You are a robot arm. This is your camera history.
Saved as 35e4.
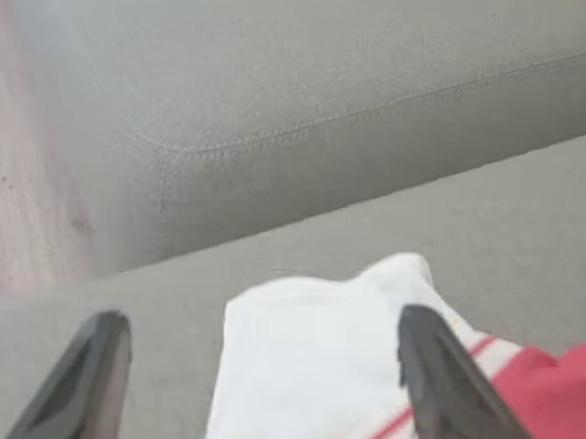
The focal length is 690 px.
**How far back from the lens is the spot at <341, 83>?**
60.2 cm

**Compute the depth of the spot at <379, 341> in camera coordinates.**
28.2 cm

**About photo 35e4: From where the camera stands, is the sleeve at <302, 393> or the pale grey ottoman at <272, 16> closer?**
the sleeve

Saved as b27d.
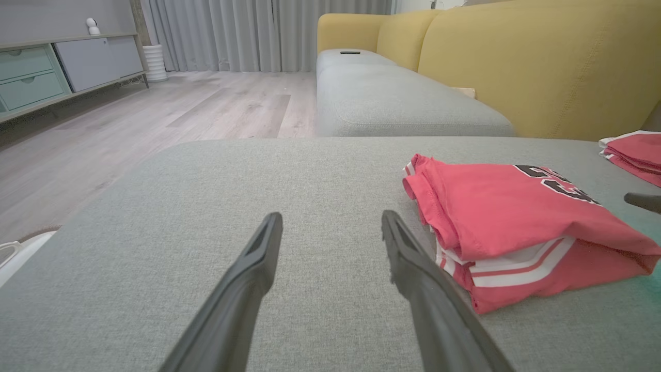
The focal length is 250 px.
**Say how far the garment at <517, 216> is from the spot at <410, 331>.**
12.7 cm

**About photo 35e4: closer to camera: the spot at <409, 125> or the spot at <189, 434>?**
the spot at <189, 434>

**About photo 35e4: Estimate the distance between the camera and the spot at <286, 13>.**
68.6 cm

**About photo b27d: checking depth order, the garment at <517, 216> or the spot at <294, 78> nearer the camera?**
the garment at <517, 216>

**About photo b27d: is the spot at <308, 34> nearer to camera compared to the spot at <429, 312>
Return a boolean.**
false

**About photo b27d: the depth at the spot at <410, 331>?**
18.5 cm

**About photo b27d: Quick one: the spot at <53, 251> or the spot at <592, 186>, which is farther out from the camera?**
the spot at <592, 186>

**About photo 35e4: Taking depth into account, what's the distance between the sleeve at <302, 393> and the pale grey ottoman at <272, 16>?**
49.3 cm

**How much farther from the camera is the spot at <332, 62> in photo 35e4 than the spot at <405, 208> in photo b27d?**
33.4 cm

